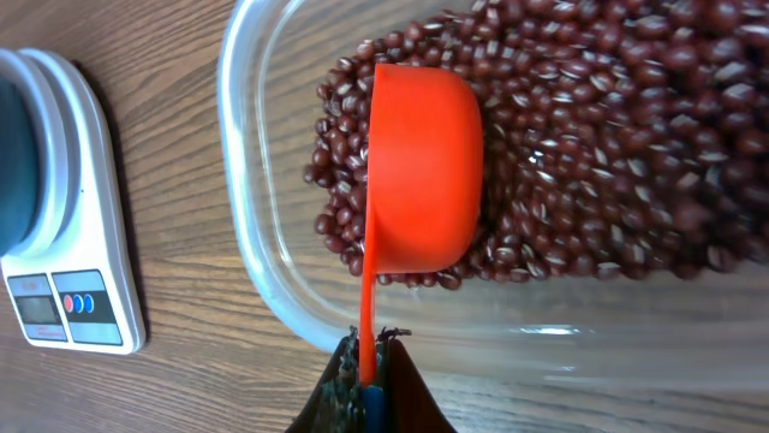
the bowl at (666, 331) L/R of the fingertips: right
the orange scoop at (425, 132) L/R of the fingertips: right
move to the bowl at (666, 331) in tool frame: right by 3.9 inches; down by 0.8 inches; forward by 1.4 inches
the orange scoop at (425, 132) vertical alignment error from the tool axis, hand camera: up by 1.9 inches
